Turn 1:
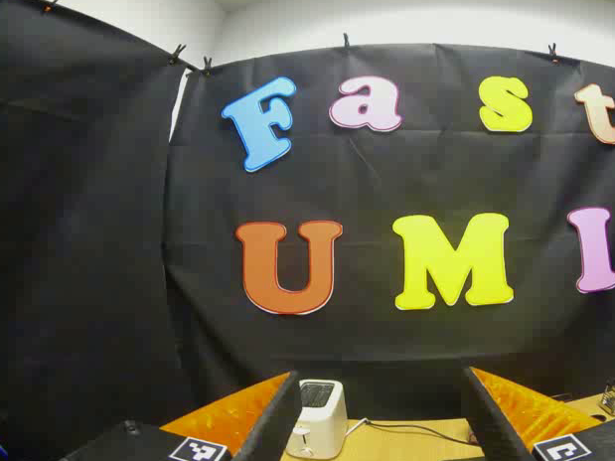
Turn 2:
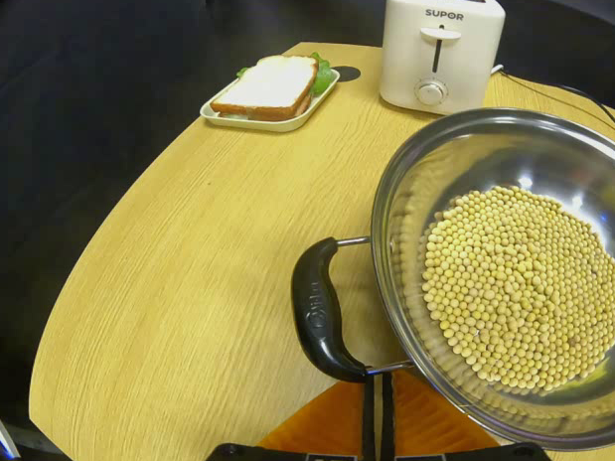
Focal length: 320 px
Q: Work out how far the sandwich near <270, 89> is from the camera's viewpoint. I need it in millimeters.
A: That's 314 millimeters.
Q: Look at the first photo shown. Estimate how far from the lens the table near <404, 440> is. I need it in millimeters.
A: 561 millimeters or so.
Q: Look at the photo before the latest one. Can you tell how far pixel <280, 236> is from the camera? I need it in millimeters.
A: The camera is 888 millimeters from pixel <280, 236>.
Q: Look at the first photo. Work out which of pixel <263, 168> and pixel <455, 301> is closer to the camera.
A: That would be pixel <455, 301>.
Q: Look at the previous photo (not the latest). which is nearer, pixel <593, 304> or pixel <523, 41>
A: Pixel <593, 304> is closer to the camera.
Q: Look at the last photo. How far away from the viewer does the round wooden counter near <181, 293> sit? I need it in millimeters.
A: 217 millimeters, roughly.
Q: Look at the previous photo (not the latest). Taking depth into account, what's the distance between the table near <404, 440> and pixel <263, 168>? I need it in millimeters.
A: Just about 913 millimeters.
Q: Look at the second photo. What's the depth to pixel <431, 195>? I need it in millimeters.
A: About 213 millimeters.
